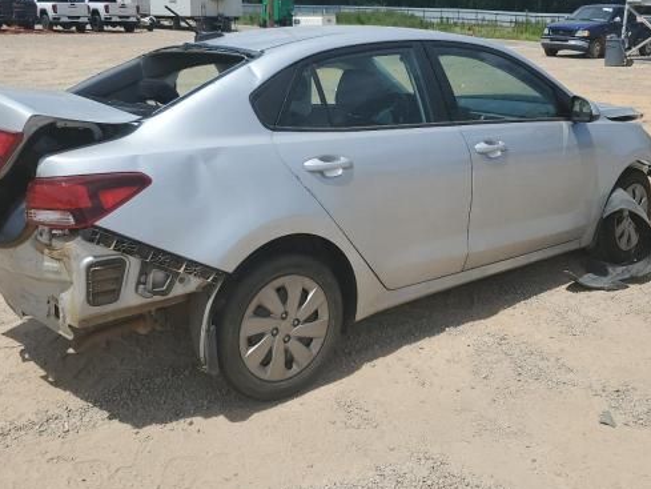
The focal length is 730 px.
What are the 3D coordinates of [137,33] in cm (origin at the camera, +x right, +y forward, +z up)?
(-901, 3478, 1011)

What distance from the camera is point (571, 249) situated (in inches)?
186

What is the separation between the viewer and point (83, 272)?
2.74m

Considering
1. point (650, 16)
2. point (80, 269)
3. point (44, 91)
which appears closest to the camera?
point (80, 269)

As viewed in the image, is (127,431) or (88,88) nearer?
(127,431)

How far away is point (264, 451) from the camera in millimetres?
3034

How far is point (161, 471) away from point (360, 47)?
2167 millimetres

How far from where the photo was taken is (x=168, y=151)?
2.86 m

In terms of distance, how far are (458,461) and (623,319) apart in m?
1.84

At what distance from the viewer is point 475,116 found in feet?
13.1

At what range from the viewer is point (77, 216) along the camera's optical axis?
8.83ft

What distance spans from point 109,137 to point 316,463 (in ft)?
5.09

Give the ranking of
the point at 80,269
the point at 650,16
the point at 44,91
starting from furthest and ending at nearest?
the point at 650,16, the point at 44,91, the point at 80,269

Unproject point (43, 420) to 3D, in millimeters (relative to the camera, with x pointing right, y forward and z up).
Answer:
(-1239, 3220, -771)

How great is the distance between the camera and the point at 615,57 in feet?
70.6

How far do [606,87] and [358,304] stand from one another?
15.0 m

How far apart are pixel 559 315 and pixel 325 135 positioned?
1.95 metres

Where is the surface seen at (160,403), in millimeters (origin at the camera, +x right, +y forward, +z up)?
(-758, 3359, -727)

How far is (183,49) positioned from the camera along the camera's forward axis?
3.77 m

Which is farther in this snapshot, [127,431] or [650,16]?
[650,16]

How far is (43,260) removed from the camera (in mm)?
2859

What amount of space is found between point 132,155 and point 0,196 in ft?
2.83
